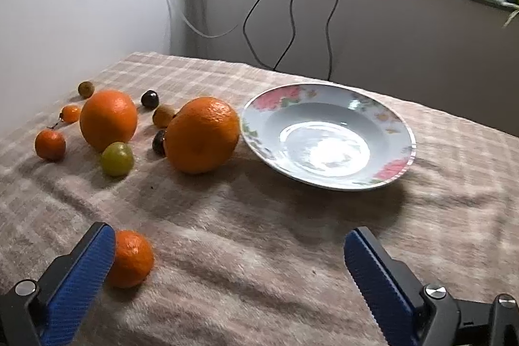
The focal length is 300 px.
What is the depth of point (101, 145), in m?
0.292
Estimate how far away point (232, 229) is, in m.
0.220
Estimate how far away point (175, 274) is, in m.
0.189
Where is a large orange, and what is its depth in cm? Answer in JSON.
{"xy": [202, 135], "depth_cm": 24.2}
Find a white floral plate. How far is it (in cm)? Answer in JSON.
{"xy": [328, 135], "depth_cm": 30.5}
